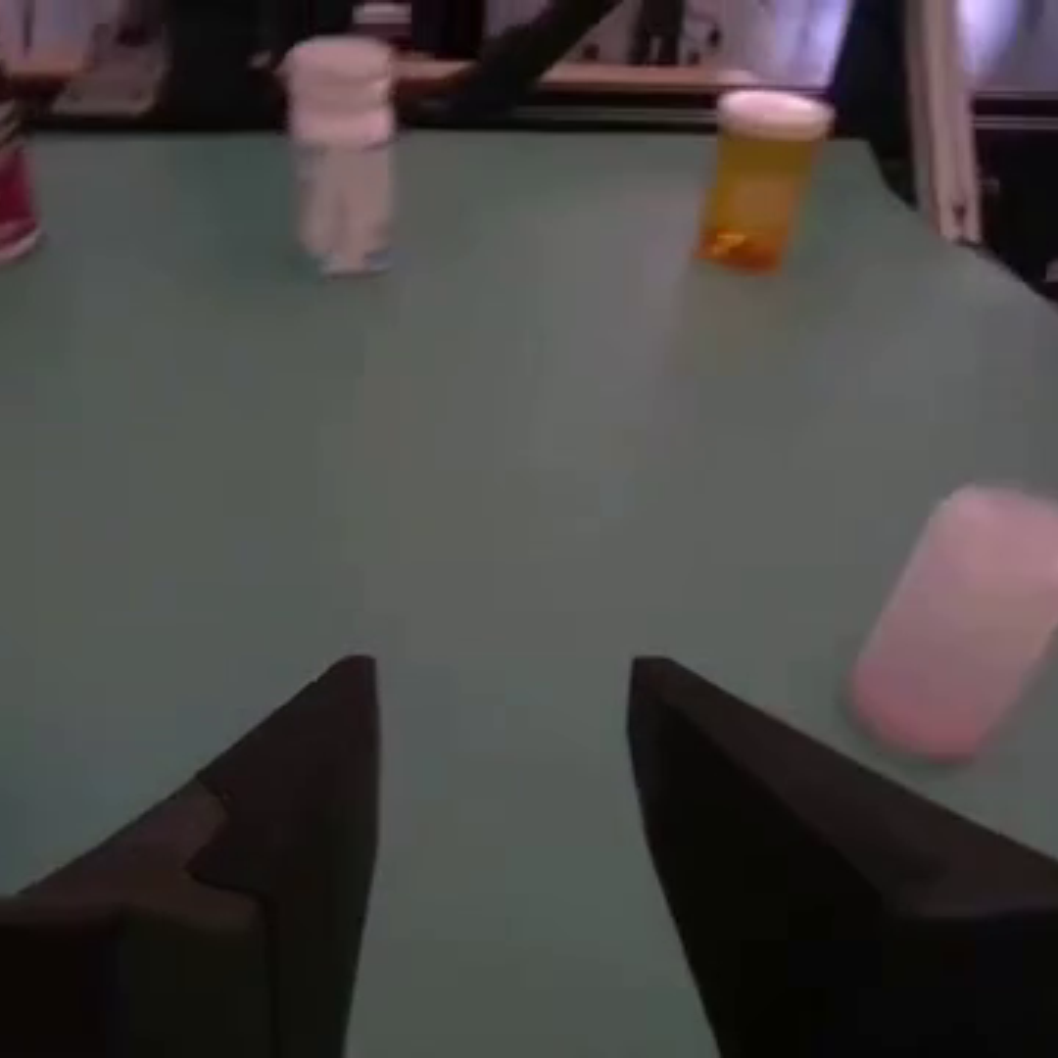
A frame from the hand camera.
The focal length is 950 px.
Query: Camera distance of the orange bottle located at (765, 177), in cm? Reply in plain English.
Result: The distance between the lens and the orange bottle located at (765, 177) is 39.4 cm.
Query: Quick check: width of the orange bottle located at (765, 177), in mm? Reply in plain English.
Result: The orange bottle located at (765, 177) measures 39 mm across.
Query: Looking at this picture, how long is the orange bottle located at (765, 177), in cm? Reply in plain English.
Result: The longest visible dimension of the orange bottle located at (765, 177) is 7.3 cm.
